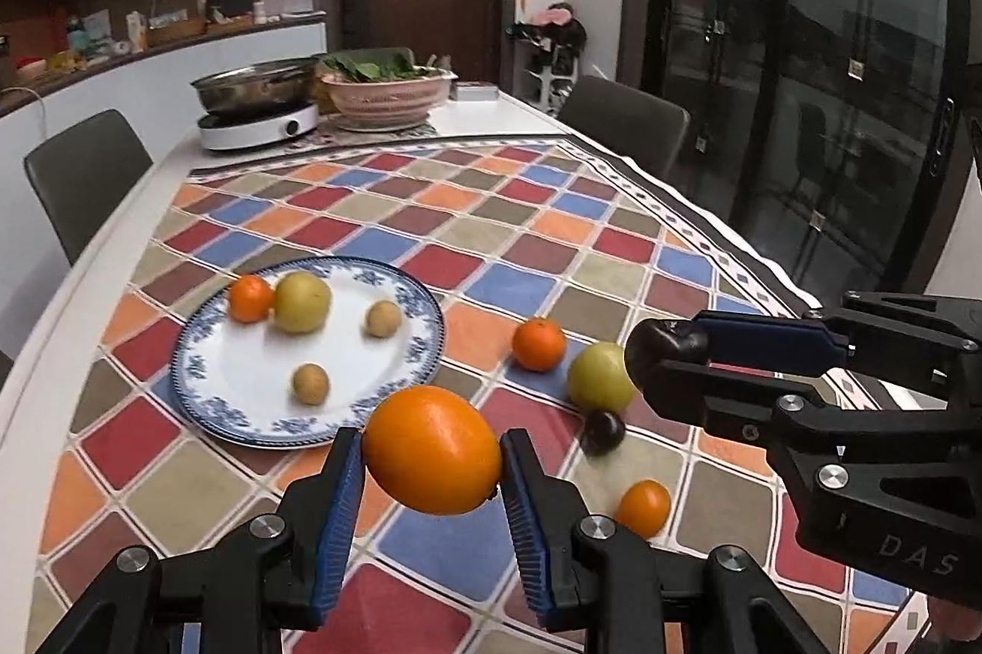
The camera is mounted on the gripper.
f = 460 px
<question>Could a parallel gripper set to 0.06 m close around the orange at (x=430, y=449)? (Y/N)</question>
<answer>Y</answer>
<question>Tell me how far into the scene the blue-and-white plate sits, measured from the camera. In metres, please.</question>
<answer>0.326 m</answer>
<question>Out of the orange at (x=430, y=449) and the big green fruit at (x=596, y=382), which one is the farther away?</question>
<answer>the big green fruit</answer>
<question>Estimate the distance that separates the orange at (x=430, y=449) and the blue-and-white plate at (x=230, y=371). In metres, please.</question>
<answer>0.265 m</answer>
